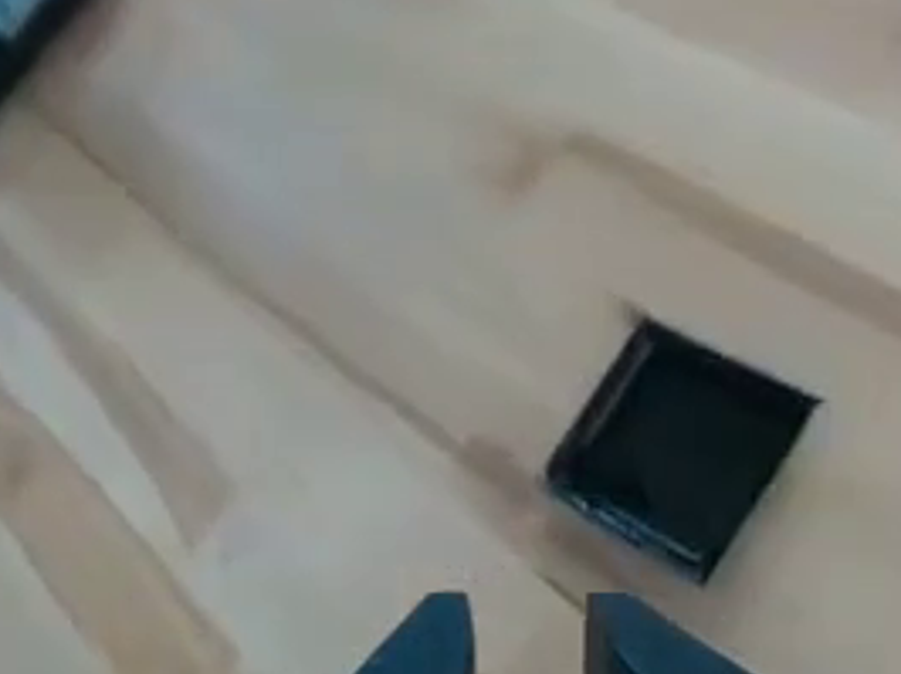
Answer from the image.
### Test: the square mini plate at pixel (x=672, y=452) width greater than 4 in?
No.

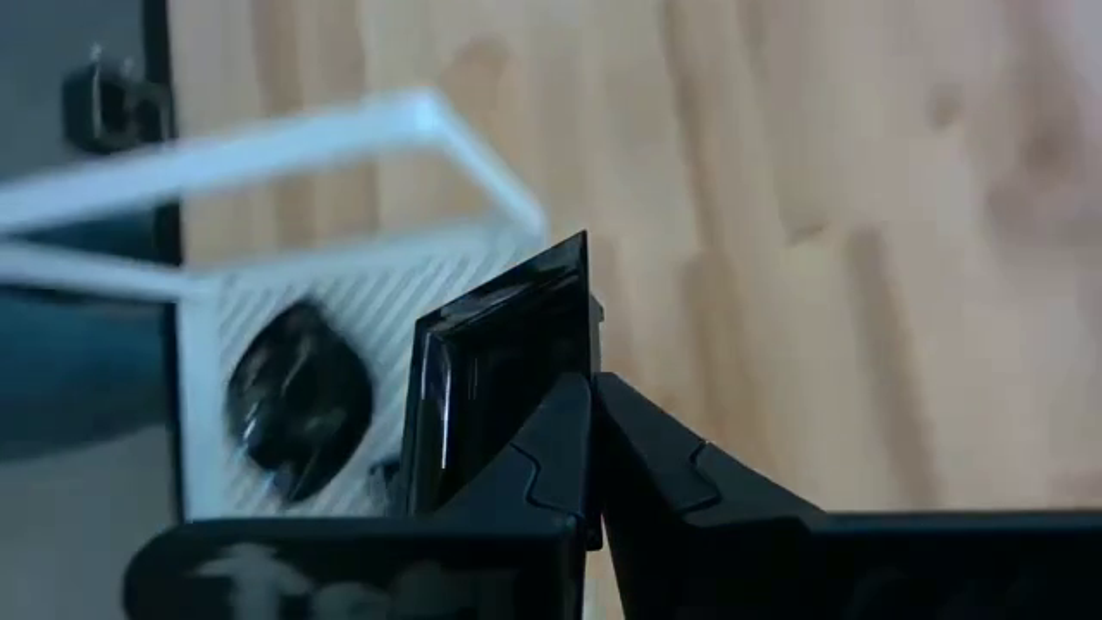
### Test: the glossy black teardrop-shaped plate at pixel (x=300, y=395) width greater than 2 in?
Yes.

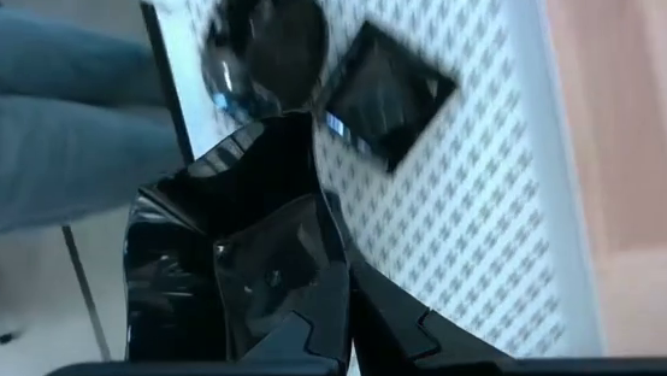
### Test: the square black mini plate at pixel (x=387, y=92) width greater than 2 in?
Yes.

